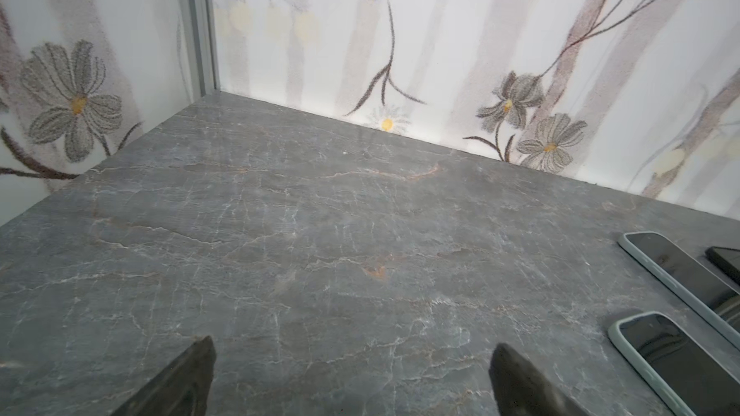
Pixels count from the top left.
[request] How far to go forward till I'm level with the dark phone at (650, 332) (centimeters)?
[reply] 10.0
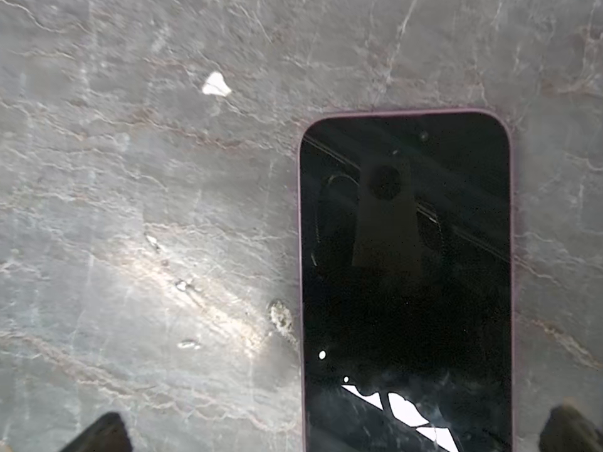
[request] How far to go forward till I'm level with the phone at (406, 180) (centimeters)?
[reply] 6.8
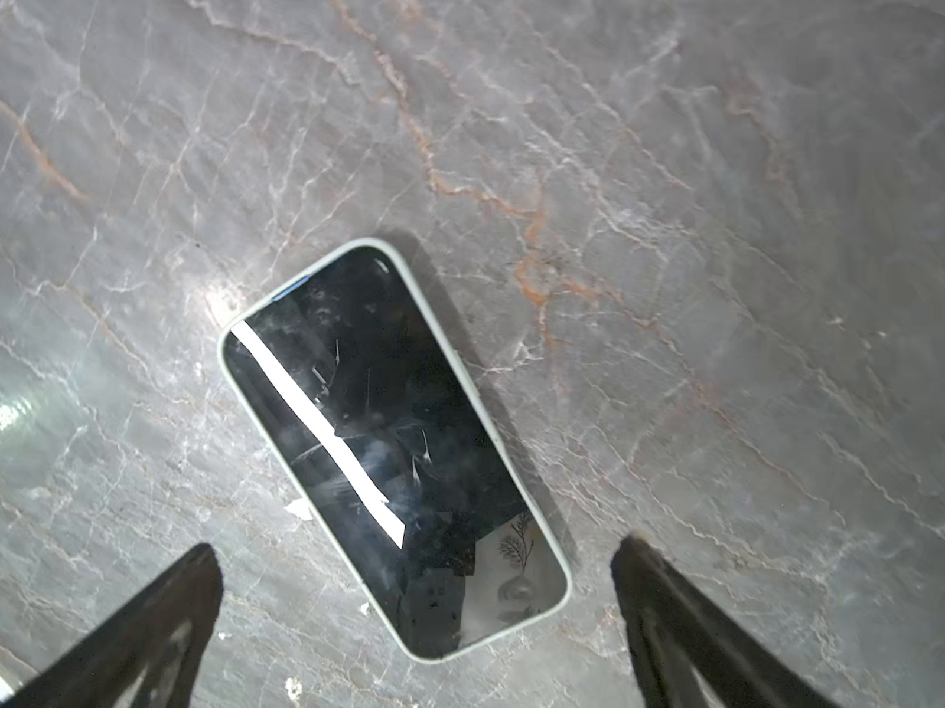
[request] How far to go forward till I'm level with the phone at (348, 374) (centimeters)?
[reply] 6.7
